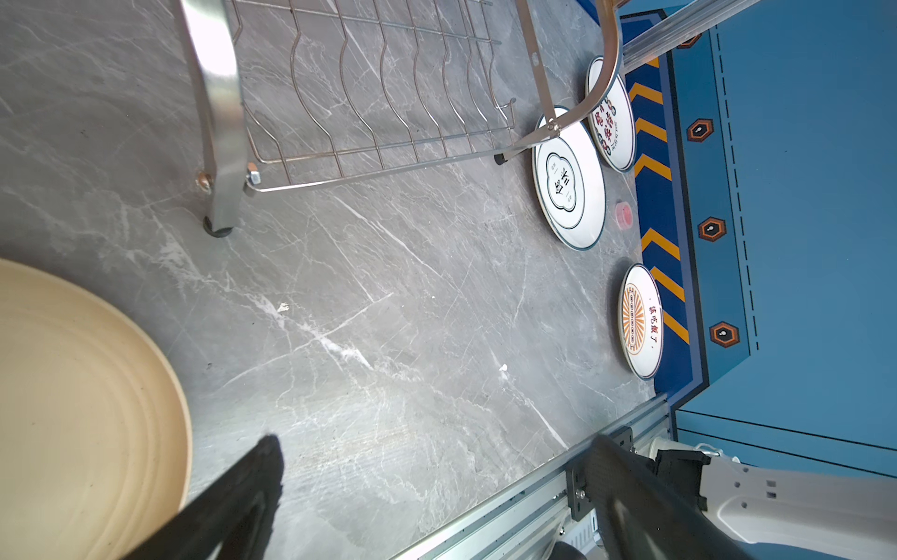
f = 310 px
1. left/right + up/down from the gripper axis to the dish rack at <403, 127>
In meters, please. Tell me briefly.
You'd move 0.029m to the left and 0.071m up.
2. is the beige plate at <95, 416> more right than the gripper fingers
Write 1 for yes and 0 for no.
0
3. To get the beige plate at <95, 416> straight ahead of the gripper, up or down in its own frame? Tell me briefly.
It's down.
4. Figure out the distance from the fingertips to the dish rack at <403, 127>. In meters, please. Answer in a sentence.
The dish rack at <403, 127> is located 0.283m from the end effector's fingertips.
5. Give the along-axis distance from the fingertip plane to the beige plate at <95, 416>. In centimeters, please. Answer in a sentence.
Along the tool axis, the beige plate at <95, 416> sits beyond the tool tip by 5.8cm.
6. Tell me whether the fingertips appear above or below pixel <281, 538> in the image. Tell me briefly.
The fingertips appear above pixel <281, 538> in the image.
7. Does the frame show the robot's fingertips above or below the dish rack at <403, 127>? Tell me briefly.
In the frame, the robot's fingertips are below the dish rack at <403, 127>.
